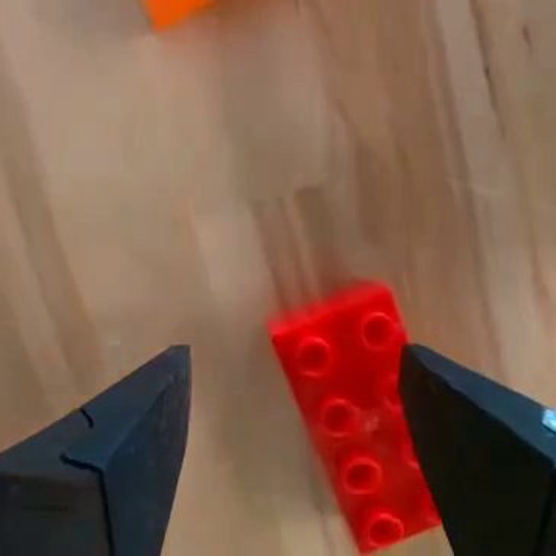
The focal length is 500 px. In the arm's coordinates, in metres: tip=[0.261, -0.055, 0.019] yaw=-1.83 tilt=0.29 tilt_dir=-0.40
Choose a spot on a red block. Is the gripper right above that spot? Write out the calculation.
Red block: at (339, 340)
Where the gripper would land: (291, 343)
Error right in the picture ≈ 0.012 m
Error up in the picture ≈ 0.001 m
Picture right, in the arm's axes = (cos(yaw), sin(yaw)) = (cos(-1.83), sin(-1.83)) = (-0.256, -0.967)
Picture up, in the arm's axes = (-sin(yaw), cos(yaw)) = (0.967, -0.256)
Move = error right × picture right + error up × picture up = 0.012 × (-0.256, -0.967) + 0.001 × (0.967, -0.256) = (-0.002, -0.012) m
Target = tip + move = (0.261, -0.055) + (-0.002, -0.012) = (0.259, -0.067) m
Distance to move = √((-0.002)² + (-0.012)²) = 0.012 m
Lined up (within 0.02 m)? 0.012 < 0.02, so yes
